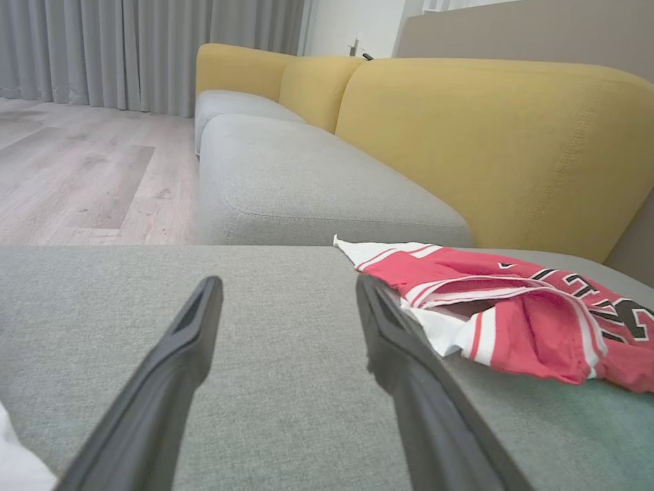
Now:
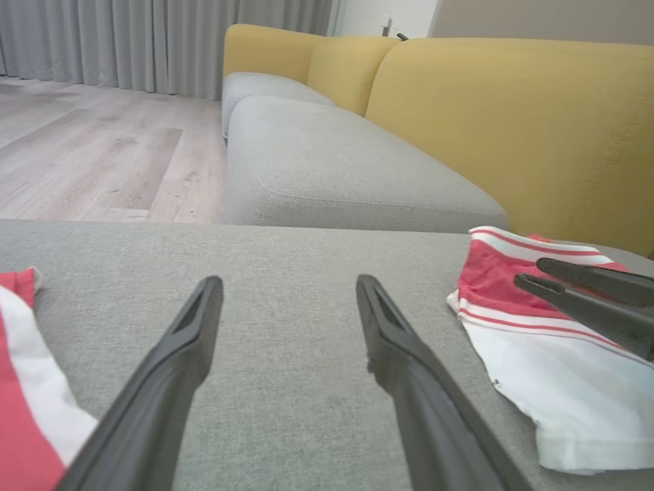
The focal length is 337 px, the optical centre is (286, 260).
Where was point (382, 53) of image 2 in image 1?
[348, 72]
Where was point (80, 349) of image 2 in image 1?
[26, 382]
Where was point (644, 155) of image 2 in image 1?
[592, 166]
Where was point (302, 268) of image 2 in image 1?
[262, 288]
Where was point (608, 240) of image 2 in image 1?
[564, 247]
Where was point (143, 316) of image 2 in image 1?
[94, 345]
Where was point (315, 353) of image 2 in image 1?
[270, 375]
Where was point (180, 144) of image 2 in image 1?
[152, 161]
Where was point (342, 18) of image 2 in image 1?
[311, 38]
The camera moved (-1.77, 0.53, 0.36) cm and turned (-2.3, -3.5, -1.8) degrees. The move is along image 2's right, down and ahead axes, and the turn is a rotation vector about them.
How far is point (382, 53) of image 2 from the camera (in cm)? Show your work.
In image 1: (348, 72)
Lens distortion: small
Corrected for the turn = (348, 72) rotated by (2.3, 3.5, 1.8) degrees = (378, 53)
Shift in x = 378 - 382 = -4 px, too small to triangulate
Estimated depth ~ 143.3 cm
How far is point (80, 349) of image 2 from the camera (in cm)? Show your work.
In image 1: (26, 382)
Lens distortion: too large to triangulate
Estimated depth ~ 19.3 cm
